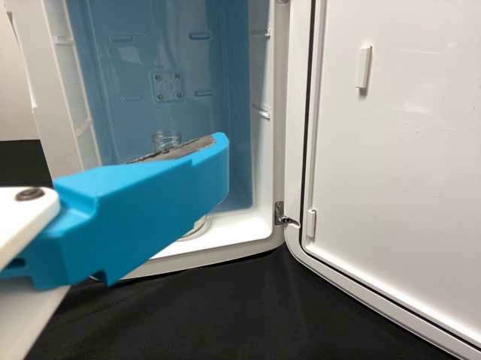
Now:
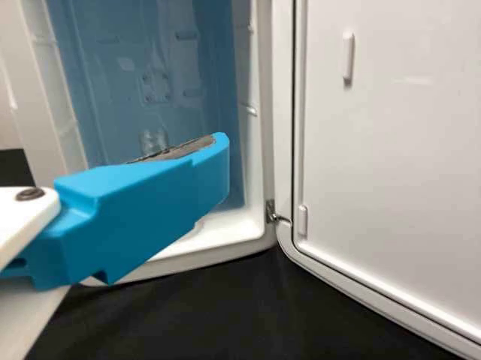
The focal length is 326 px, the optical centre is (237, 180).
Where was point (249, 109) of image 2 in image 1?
[262, 112]
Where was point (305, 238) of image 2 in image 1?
[313, 240]
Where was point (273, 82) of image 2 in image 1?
[287, 87]
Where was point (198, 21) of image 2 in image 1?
[212, 22]
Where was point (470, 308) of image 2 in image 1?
[474, 315]
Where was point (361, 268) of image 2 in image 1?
[367, 273]
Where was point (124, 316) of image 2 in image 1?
[135, 312]
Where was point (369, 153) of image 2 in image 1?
[381, 162]
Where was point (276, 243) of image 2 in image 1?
[283, 244]
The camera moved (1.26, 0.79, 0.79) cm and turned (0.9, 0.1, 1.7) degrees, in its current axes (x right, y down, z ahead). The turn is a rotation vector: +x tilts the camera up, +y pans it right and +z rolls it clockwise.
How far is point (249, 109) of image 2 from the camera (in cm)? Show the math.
Match in image 1: (262, 112)
Lens distortion: small
With the camera's turn undone = (262, 112) rotated by (-0.9, -0.1, -1.7) degrees = (259, 117)
Parallax in x = 259 - 249 = 10 px
Pixels from centre = 259 - 237 = 22 px
Depth = (focal length · move right - pixels from centre · move ahead) / parallax = (326 · 1.26 - 22 · 0.79) / 10 = (410.76 - 17.38) / 10 = 393.38 / 10 = 39.3 cm
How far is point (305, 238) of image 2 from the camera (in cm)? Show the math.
Match in image 1: (313, 240)
Lens distortion: small
With the camera's turn undone = (313, 240) rotated by (-0.9, -0.1, -1.7) degrees = (314, 243)
Parallax in x = 314 - 305 = 9 px, too small to triangulate
Depth by eye ≈ 38.0 cm
